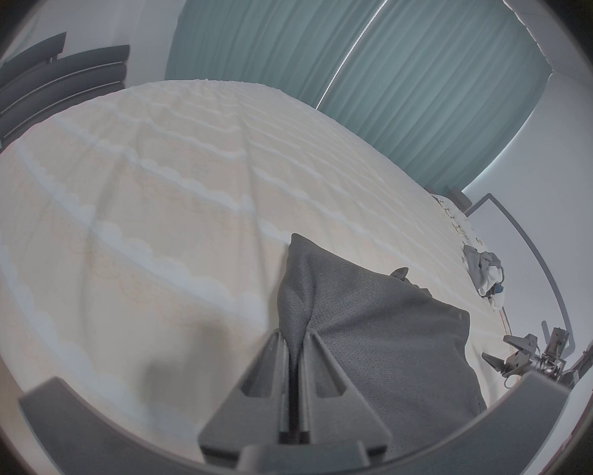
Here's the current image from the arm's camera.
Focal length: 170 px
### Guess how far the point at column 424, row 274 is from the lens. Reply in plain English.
Relative to the camera, the point at column 424, row 274 sits at a depth of 10.1 inches.

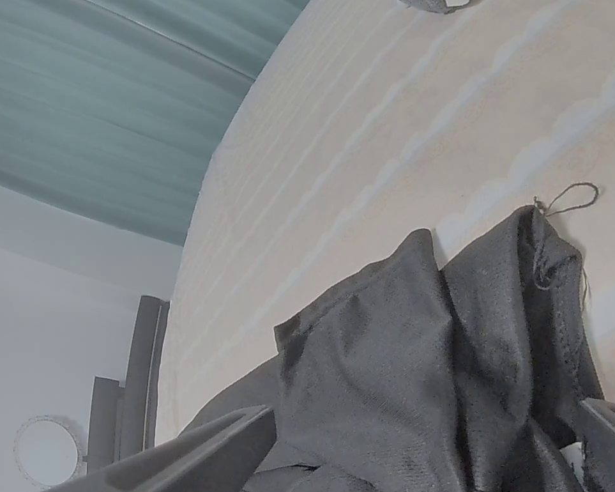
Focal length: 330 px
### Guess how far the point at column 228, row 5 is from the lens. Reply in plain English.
Relative to the camera, the point at column 228, row 5 sits at a depth of 53.2 inches.

